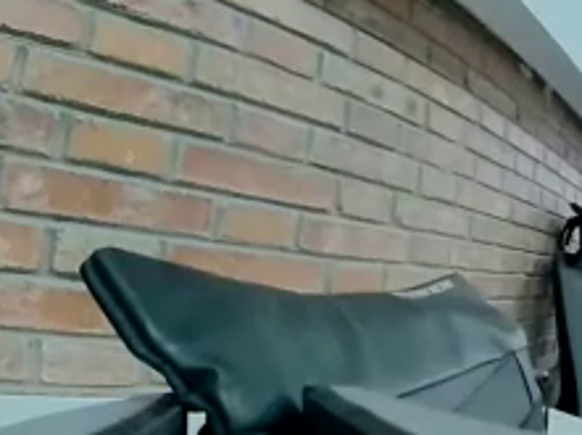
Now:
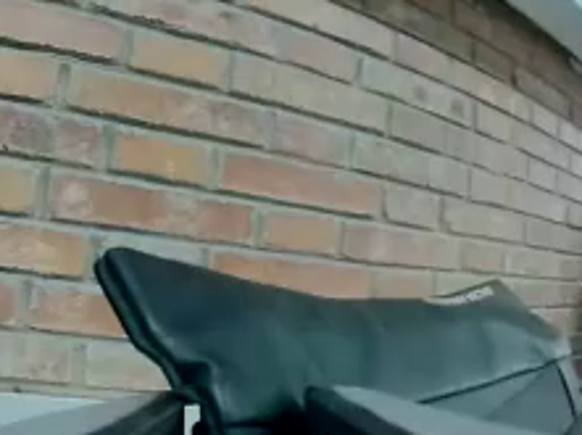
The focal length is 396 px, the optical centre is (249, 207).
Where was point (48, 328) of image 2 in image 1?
[2, 323]
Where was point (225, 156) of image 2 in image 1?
[184, 147]
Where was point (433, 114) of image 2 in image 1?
[388, 112]
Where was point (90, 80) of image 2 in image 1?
[48, 64]
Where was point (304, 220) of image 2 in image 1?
[261, 212]
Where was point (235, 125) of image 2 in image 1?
[196, 116]
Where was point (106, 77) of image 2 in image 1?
[65, 62]
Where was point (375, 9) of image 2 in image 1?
[336, 5]
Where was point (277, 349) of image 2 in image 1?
[271, 350]
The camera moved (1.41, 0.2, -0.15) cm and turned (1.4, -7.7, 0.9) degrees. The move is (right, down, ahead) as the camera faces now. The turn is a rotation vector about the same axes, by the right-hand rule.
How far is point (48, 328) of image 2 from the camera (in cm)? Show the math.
In image 1: (2, 323)
Lens distortion: too large to triangulate
Depth by eye ≈ 37.8 cm
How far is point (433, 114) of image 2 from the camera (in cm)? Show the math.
In image 1: (388, 112)
Lens distortion: too large to triangulate
Depth by eye ≈ 56.9 cm
